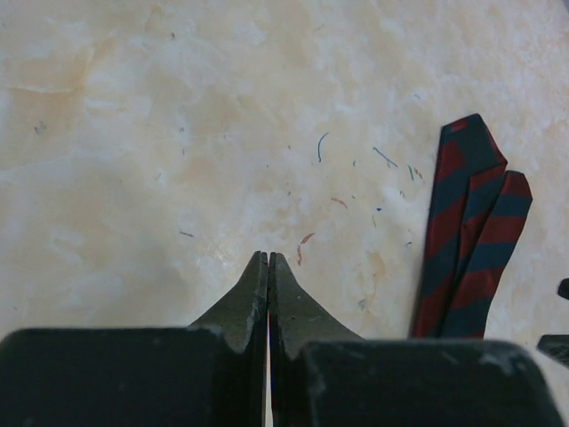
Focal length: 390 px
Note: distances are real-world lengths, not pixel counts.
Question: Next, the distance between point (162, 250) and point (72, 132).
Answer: 7.0 centimeters

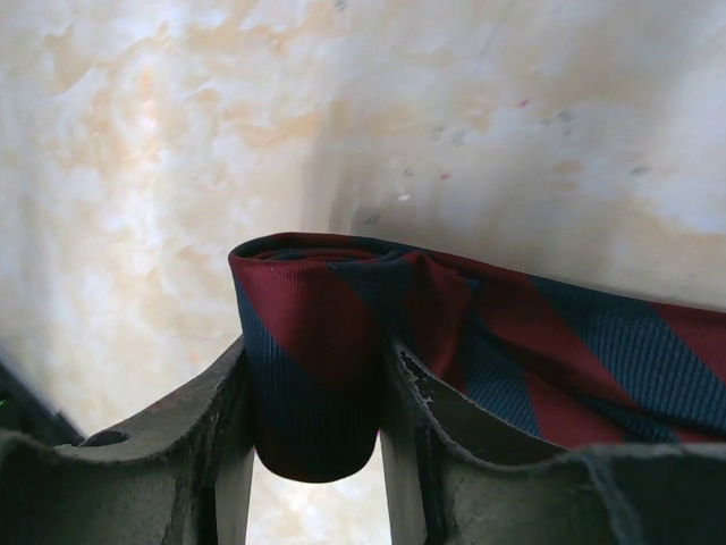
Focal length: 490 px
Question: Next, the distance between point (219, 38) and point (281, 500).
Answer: 20.1 centimeters

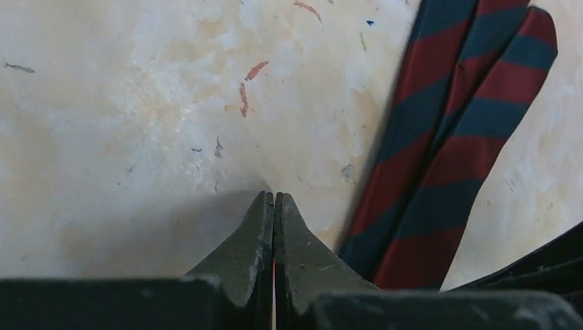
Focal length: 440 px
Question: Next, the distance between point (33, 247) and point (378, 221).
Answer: 12.6 centimeters

